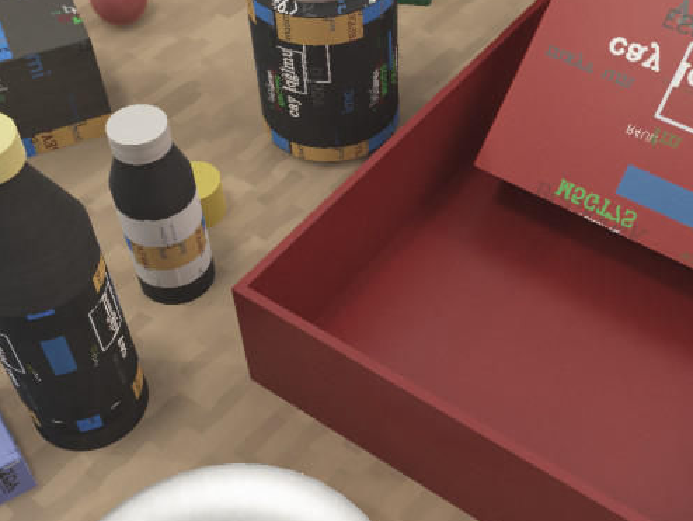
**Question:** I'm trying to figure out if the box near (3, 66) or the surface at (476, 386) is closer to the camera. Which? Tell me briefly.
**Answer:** Should be the surface at (476, 386).

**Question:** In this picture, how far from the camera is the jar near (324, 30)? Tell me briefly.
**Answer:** 57.6cm or so.

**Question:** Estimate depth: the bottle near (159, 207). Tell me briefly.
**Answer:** Depth: 52.9cm.

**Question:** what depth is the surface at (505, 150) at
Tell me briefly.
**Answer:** Depth: 58.1cm.

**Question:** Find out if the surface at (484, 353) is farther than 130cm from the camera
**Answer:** no

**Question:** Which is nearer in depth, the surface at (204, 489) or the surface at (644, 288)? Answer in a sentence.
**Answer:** The surface at (204, 489) is closer.

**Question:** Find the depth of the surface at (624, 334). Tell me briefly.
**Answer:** Around 55.2cm.

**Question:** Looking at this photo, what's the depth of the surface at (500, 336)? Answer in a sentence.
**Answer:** It's 55.6cm away.

